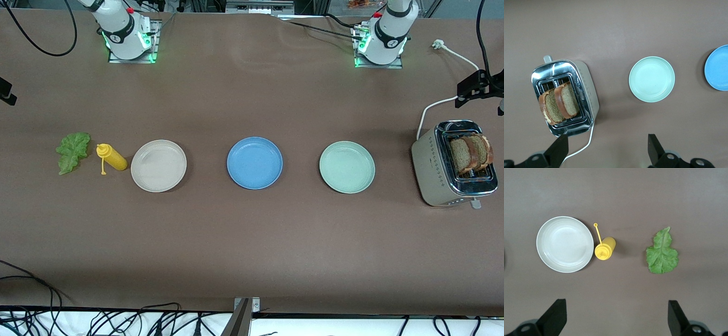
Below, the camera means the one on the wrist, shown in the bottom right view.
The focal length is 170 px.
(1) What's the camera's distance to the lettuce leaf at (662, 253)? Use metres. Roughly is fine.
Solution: around 0.61 m
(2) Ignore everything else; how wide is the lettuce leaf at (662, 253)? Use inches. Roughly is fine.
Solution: around 4 in
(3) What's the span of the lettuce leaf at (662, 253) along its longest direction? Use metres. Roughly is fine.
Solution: around 0.14 m
